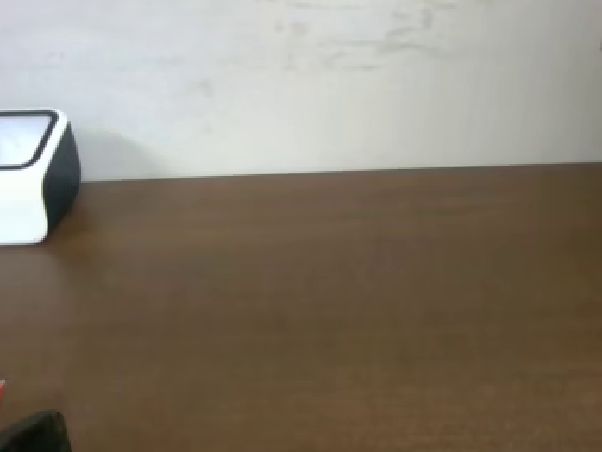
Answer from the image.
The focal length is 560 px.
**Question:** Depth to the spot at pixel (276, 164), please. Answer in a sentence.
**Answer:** The depth is 25.1 inches.

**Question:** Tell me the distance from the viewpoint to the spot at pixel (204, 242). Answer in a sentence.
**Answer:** The depth is 20.0 inches.

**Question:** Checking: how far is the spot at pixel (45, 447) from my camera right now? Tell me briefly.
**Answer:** Looks like 3.5 inches.

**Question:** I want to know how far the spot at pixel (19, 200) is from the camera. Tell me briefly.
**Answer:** Around 19.5 inches.

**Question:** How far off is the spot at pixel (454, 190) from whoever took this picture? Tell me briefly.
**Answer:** About 22.9 inches.

